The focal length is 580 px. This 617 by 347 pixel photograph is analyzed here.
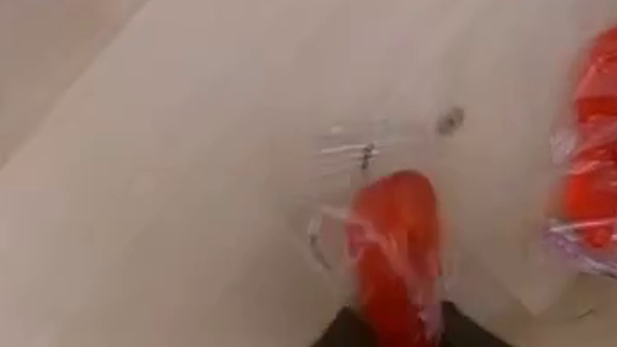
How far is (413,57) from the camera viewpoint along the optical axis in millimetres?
103

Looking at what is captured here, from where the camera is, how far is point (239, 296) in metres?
0.104

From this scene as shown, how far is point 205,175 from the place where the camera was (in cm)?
10.5

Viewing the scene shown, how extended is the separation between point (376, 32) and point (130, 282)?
63 millimetres

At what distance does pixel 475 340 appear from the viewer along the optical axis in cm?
8.4

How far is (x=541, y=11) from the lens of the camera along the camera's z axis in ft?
0.332

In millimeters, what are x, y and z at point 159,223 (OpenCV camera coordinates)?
(-27, 9, 106)

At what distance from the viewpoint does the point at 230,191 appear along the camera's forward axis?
0.105 m

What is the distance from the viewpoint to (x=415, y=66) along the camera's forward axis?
0.103 meters

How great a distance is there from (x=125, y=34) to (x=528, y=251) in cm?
8.1

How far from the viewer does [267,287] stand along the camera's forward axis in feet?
0.341

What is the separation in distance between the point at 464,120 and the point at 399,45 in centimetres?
1.8

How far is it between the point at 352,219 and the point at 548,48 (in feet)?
0.150

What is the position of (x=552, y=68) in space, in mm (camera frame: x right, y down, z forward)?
(43, -18, 100)

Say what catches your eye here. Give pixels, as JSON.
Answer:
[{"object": "clear wrapper", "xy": [393, 244]}]
